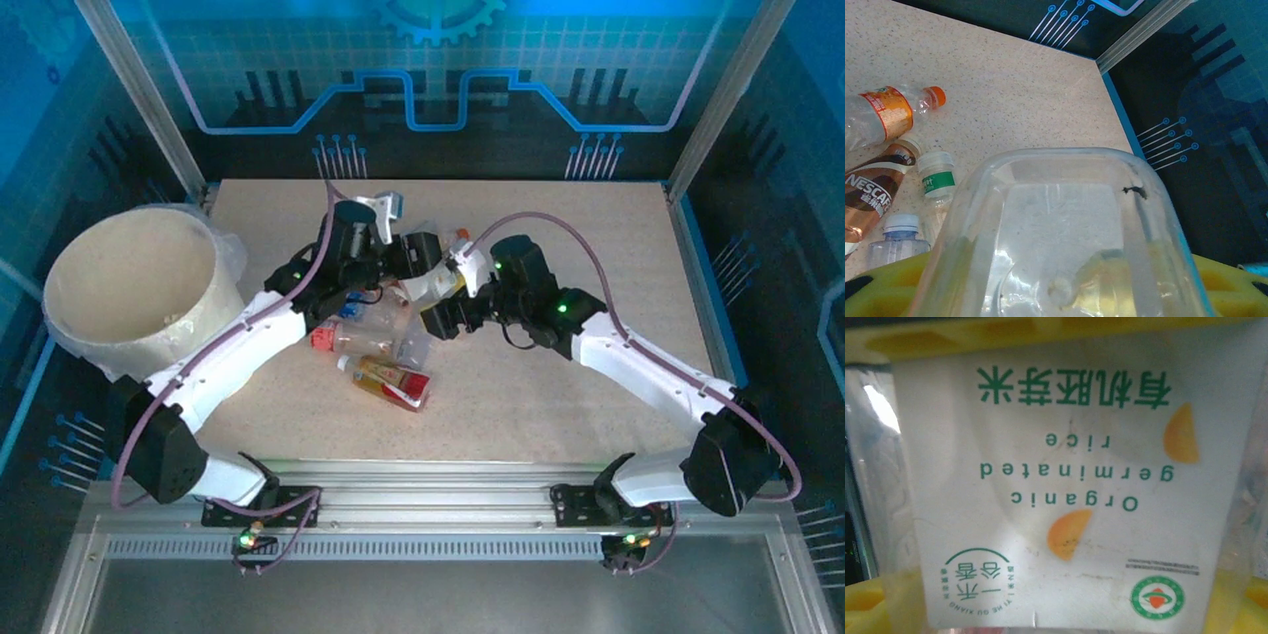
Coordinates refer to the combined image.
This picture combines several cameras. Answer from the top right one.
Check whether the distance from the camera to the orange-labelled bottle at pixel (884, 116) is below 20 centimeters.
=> no
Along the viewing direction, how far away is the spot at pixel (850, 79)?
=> 32.9 centimeters
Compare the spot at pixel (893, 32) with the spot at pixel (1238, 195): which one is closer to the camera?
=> the spot at pixel (893, 32)
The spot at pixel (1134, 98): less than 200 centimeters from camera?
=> yes
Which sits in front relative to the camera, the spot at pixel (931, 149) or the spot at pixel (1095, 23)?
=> the spot at pixel (931, 149)
